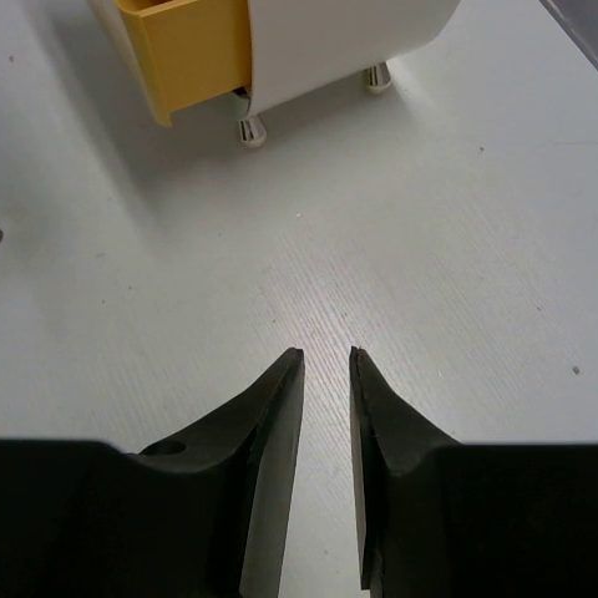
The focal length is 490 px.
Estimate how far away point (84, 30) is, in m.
0.425
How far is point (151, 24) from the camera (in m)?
0.229
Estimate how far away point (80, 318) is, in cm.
34.7
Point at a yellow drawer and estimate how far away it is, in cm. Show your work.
Pixel: (192, 46)
Endpoints: (138, 64), (248, 26)
Apparent size = √((248 - 138)² + (64 - 26)²) = 116 px
Physical size ≈ 6.2 cm
Distance from the camera = focal length · physical size / apparent size = 490 · 6.2 / 116 = 26.2 cm
